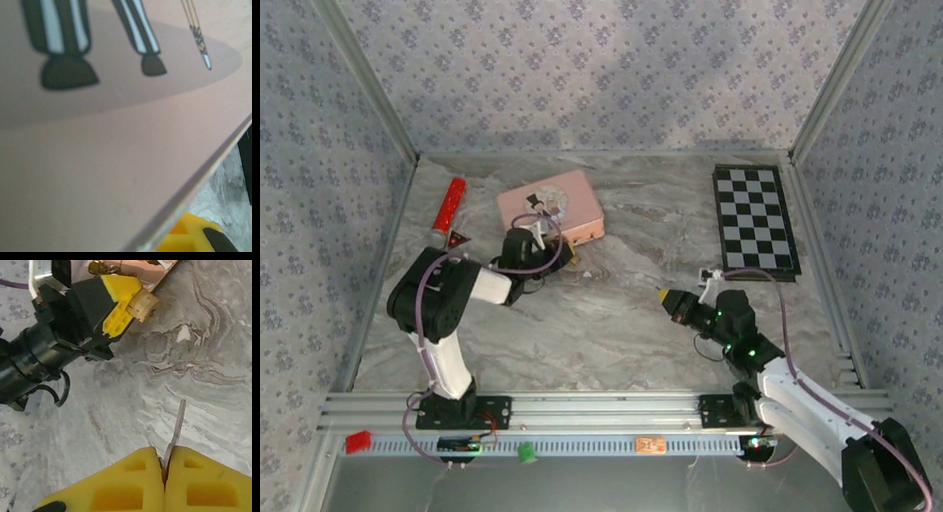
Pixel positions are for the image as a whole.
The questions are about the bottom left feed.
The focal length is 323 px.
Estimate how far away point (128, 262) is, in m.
0.341
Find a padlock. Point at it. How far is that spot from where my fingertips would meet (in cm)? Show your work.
Where the fingertips would meet: at (165, 467), depth ≈ 9.3 cm
Padlock: at (144, 304), depth ≈ 33.2 cm
Ahead = object depth - fingertip depth = 33.2 - 9.3 = 23.9 cm
Right of the fingertips ≈ -1.9 cm
Down from the fingertips ≈ -7.8 cm
Distance = sqrt(ahead^2 + right^2 + down^2) = sqrt(23.9^2 + (-1.9)^2 + (-7.8)^2) = 25.2 cm
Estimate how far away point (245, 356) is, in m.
0.237
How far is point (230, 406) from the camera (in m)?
0.236
